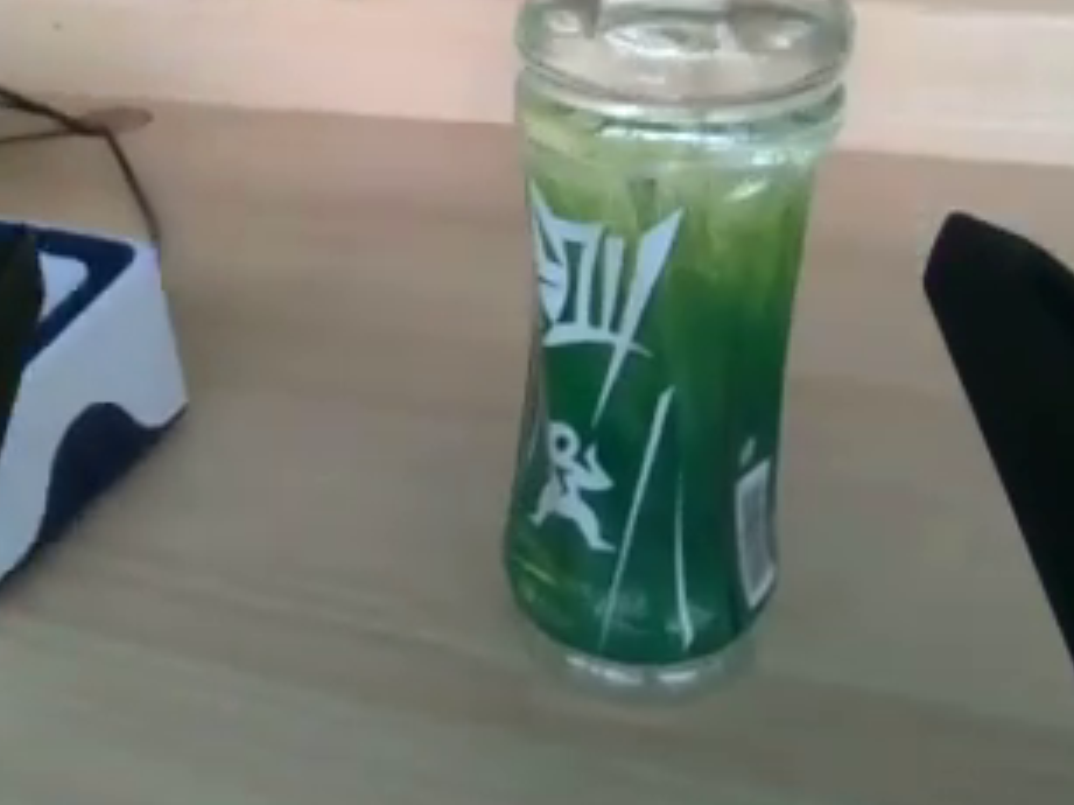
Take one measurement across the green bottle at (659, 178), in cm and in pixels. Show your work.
Physical size ≈ 5.8 cm
Edges: (526, 176), (817, 182)
Size in pixels = √((817 - 526)² + (182 - 176)²) = 291 px
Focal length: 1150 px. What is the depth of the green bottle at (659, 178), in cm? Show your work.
Distance = focal length × physical size / size in pixels = 1150 × 5.8 / 291 = 22.9 cm
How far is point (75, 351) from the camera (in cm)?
32.6
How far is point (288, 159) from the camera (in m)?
0.60
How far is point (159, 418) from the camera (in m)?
0.37
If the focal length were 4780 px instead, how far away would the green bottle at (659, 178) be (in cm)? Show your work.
Distance = focal length × physical size / size in pixels = 4780 × 5.8 / 291 = 95.3 cm
